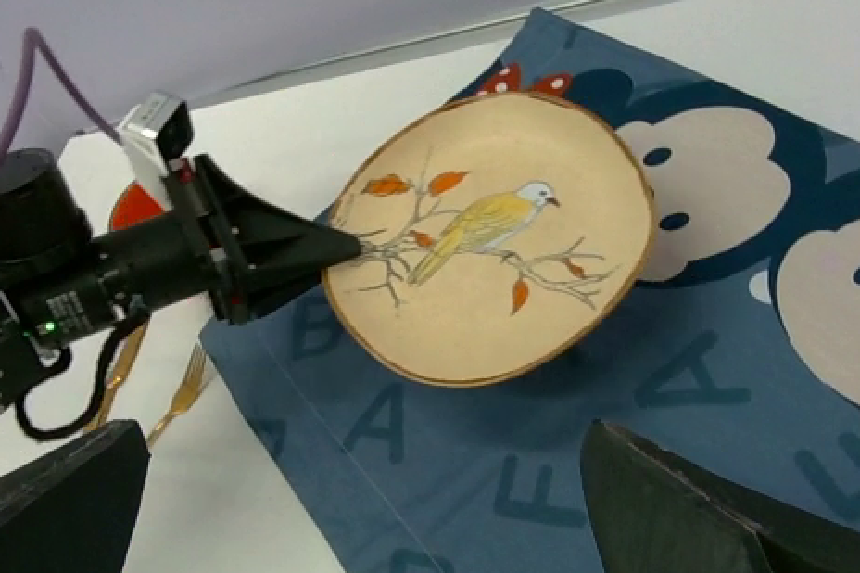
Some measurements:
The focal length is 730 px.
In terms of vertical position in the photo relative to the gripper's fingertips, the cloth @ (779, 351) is further up.
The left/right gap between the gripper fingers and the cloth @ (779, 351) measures 0.235 m right.
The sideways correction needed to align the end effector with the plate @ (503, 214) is 0.087 m right.
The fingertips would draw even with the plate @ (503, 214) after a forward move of 0.267 m.
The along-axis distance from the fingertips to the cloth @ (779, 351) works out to 0.178 m.
